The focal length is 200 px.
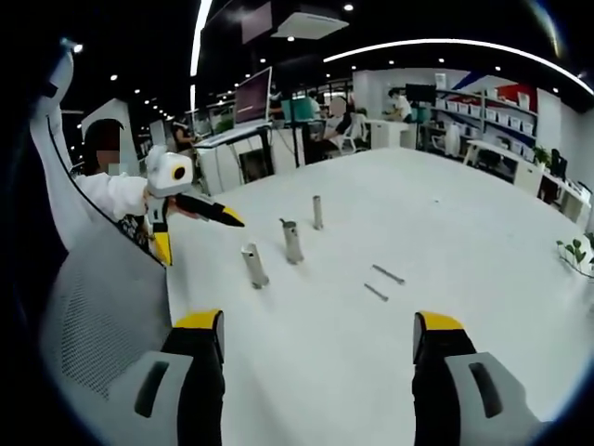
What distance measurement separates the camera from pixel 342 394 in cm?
13.4

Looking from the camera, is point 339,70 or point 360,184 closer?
point 360,184

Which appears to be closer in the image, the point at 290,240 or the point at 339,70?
the point at 290,240

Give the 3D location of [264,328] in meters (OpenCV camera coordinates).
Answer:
(-0.052, 0.116, 0.204)

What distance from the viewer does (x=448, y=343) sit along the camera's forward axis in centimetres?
5.2

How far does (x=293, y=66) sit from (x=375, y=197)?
1831mm

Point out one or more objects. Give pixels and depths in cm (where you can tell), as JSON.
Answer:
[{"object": "monitor", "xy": [252, 97], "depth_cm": 68.6}, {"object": "grey mesh chair", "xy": [89, 297]}]

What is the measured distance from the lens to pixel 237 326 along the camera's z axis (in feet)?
0.676

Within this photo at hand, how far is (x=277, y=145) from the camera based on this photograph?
202.6cm

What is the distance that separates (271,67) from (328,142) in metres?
1.848

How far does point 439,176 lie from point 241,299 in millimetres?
708

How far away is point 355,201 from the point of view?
44.8 centimetres

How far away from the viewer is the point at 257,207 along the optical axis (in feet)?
1.534

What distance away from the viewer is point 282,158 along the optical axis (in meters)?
2.096

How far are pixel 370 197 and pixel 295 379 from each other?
415 millimetres

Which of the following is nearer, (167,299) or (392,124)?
(167,299)

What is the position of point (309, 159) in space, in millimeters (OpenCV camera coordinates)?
(5, -865, 2387)

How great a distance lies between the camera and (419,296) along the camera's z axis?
0.707 ft
